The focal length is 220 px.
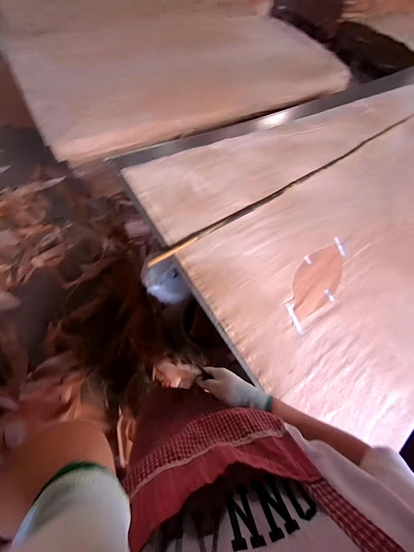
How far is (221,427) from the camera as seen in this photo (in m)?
0.327

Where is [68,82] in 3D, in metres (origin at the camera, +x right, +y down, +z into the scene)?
(-0.979, -1.364, 1.559)

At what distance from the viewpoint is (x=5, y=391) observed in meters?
1.166

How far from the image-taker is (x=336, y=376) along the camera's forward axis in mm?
612

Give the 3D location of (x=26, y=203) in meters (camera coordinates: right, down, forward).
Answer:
(-1.438, -0.575, 1.760)

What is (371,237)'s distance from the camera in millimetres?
852

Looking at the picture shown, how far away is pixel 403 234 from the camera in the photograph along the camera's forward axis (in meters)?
0.879

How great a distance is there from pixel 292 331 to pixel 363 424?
28.0 centimetres

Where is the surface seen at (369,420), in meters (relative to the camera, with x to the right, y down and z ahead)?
(0.425, 0.378, 0.580)

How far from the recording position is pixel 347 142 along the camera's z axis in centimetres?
113.9

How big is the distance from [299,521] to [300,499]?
0.075ft

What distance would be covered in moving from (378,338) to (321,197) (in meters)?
0.577

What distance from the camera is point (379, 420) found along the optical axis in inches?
22.94

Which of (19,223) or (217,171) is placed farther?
(19,223)

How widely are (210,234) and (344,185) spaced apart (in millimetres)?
684

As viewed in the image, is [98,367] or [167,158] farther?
[98,367]

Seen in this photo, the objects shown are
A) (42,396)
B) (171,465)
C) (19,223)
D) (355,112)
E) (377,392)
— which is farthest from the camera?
(19,223)

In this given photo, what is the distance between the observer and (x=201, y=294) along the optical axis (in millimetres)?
680

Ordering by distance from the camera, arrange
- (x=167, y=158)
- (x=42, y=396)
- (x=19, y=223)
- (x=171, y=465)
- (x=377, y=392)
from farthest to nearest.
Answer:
1. (x=19, y=223)
2. (x=42, y=396)
3. (x=167, y=158)
4. (x=377, y=392)
5. (x=171, y=465)

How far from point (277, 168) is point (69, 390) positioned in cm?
155.6

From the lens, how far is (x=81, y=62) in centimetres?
170.3

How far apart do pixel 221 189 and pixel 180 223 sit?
26.8 cm
